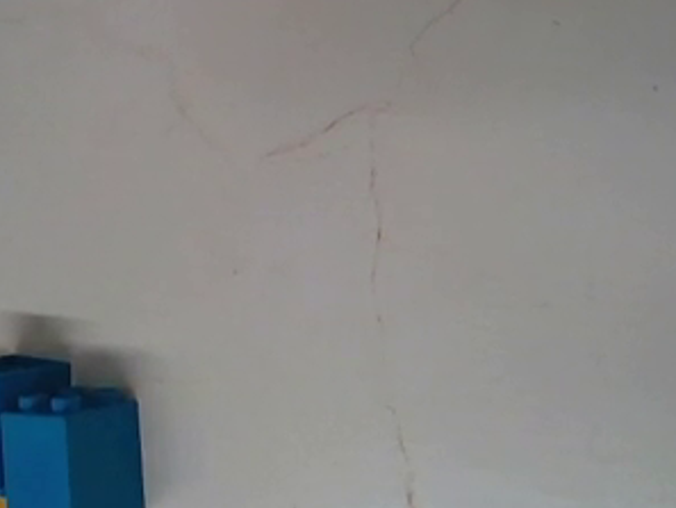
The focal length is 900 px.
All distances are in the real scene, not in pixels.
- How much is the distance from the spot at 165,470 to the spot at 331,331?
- Approx. 8 cm.
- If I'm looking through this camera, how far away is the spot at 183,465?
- Approx. 29 cm.
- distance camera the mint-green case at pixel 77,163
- I can't see the mint-green case here.
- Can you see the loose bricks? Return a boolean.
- True
